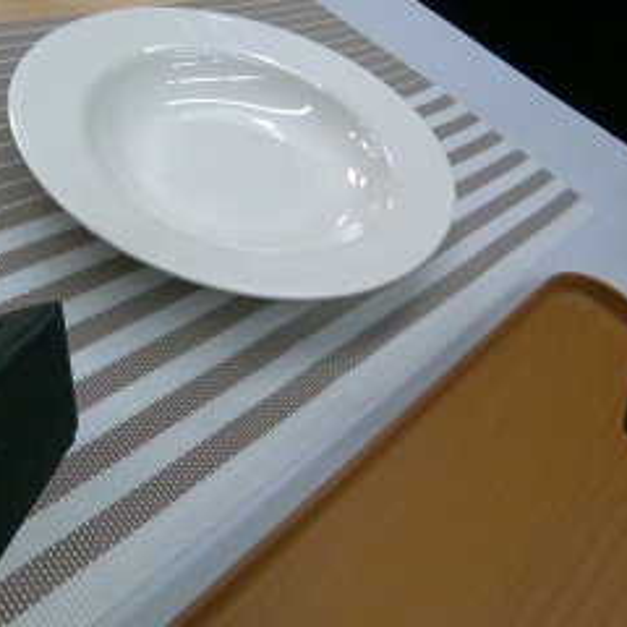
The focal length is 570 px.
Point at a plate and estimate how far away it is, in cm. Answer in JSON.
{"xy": [236, 144], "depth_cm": 31.0}
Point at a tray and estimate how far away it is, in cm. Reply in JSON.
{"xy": [523, 482], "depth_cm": 22.9}
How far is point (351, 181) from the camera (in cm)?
30.6
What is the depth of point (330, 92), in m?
0.329
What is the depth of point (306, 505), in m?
0.185
